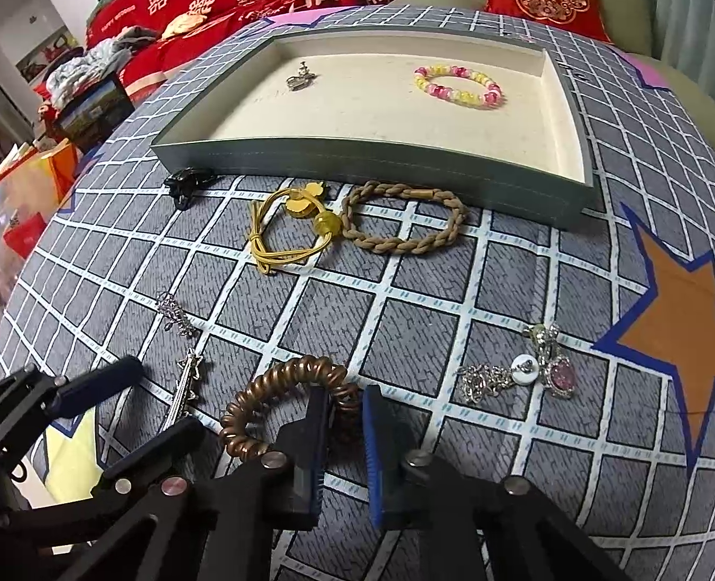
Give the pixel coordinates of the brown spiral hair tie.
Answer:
(262, 399)

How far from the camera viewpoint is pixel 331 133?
20.7cm

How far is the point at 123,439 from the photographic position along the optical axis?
0.430 ft

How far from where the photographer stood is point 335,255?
6.35 inches

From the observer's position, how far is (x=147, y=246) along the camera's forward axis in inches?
7.56

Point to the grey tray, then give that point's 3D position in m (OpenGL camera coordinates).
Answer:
(351, 161), at (-0.002, 0.069, -0.164)

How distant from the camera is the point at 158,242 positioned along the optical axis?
19.1 cm

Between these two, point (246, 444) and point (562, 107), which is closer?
point (246, 444)

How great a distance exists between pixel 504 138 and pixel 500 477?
19.7 centimetres

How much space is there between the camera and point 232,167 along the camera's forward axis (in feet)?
0.648

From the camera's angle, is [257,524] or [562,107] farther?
[562,107]

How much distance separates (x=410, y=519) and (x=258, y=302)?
0.122 metres

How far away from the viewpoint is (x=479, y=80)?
21.9cm

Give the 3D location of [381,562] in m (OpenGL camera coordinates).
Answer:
(0.011, -0.105, -0.094)

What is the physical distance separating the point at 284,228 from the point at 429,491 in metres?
0.149

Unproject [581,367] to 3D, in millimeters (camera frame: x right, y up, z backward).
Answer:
(101, -32, -117)

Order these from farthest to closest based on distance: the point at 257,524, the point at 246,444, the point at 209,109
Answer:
the point at 209,109
the point at 246,444
the point at 257,524

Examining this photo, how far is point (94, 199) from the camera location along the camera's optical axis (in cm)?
25.0

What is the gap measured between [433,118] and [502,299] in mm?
139
